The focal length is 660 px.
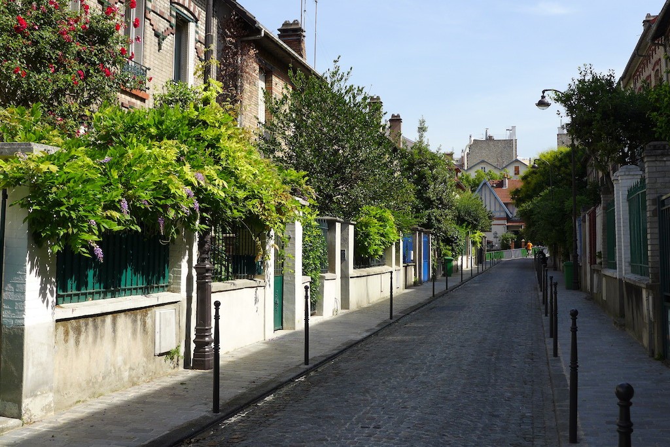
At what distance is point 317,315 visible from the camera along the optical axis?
16.7 m

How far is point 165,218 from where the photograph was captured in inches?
334

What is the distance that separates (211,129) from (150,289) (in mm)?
2404

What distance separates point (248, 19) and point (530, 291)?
52.5 ft

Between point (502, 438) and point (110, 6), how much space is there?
10.6 metres

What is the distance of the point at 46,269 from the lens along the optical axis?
269 inches

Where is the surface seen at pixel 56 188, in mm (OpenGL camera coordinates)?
(-2720, 345, -6473)

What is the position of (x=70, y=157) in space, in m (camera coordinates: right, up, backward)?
(-2.72, 0.68, -6.80)

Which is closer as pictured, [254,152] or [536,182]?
[254,152]

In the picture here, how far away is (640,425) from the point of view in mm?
6305

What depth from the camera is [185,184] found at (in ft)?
29.4

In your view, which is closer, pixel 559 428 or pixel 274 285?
pixel 559 428

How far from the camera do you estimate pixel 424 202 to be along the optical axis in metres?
36.3

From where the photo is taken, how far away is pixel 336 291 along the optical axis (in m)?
18.2

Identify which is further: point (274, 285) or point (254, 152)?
point (274, 285)

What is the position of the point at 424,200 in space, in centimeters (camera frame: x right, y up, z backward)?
(492, 125, -3625)

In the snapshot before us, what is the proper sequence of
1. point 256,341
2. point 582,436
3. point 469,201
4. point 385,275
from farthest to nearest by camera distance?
point 469,201
point 385,275
point 256,341
point 582,436

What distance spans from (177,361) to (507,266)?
5306cm

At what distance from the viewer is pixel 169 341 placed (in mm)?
9047

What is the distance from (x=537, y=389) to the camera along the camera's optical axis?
8.45 m

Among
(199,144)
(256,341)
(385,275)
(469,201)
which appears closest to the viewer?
(199,144)

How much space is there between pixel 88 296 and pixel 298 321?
24.0 feet

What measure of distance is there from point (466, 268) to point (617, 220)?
130 ft
